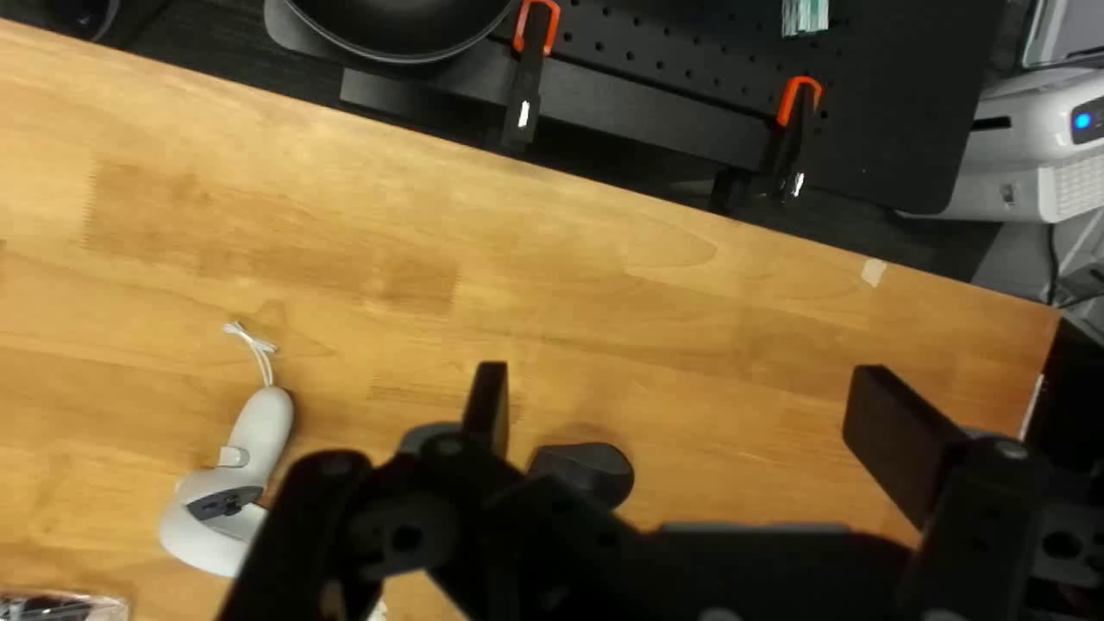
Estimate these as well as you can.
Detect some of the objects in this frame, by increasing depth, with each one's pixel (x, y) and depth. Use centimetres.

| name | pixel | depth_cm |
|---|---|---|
| black and orange clamp | [535, 35] | 45.6 |
| white electronic device | [212, 517] | 48.5 |
| black and orange clamp | [802, 96] | 50.9 |
| black perforated metal board | [901, 79] | 54.4 |
| white electronic device | [1034, 152] | 102.7 |

